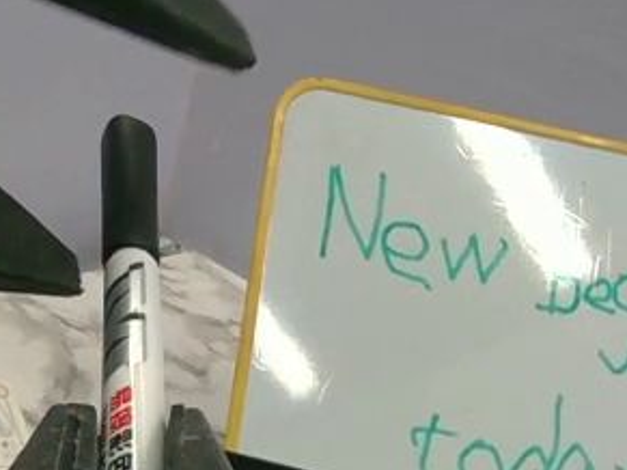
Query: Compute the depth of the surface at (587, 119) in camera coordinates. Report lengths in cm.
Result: 68.4
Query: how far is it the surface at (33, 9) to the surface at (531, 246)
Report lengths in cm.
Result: 40.5
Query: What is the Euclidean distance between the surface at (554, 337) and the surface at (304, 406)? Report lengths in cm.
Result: 13.8
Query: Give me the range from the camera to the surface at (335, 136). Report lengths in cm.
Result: 49.6
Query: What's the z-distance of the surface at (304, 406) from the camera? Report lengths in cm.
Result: 45.4
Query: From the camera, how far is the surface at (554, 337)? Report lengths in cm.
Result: 50.0
